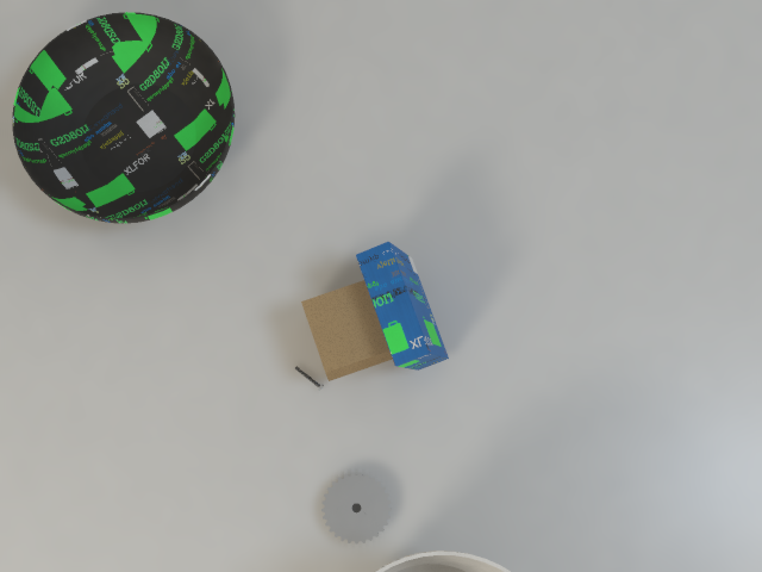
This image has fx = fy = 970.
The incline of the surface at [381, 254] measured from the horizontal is 15°.
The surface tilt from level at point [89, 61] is 46°.
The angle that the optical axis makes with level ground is 78°.
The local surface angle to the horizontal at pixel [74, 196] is 47°.
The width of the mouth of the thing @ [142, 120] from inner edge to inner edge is 0.166 m.
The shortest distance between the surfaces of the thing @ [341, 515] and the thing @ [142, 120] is 0.236 m.
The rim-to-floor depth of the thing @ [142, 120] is 0.050 m.
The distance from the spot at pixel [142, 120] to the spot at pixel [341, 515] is 0.353 m.
